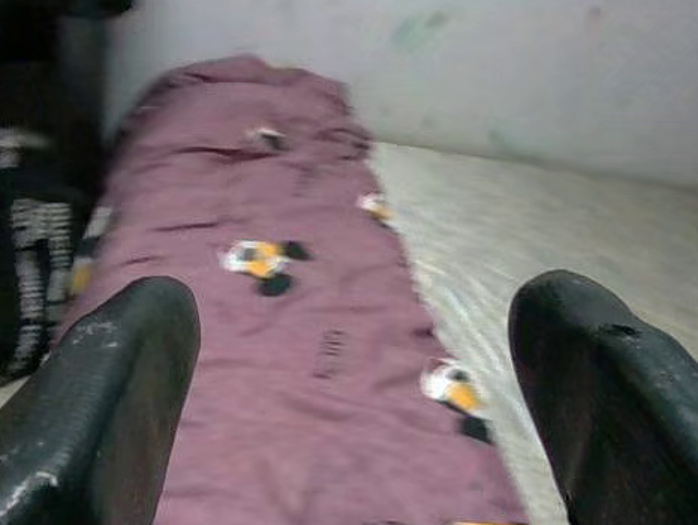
Going straight from the surface at <330, 167> to the blanket near <285, 363> covers 23.4 inches.
The blanket near <285, 363> sits 25.8 inches from the camera.
Of the surface at <421, 399> and the surface at <30, 174>, the camera is closer to the surface at <421, 399>.
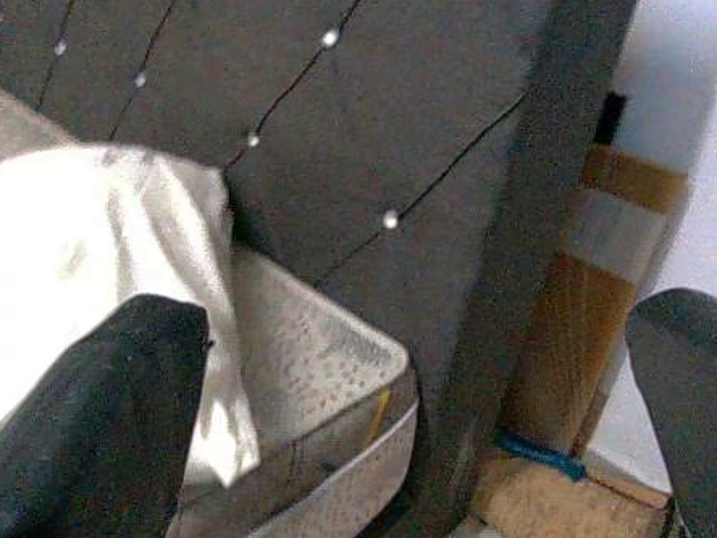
Going straight from the surface at <530, 448> to the surface at <488, 470> covers 3.3 inches.
The brown box near <588, 532> sits 40.4 inches from the camera.
Of the surface at <171, 42> and the surface at <341, 407>, the camera is closer to the surface at <341, 407>.
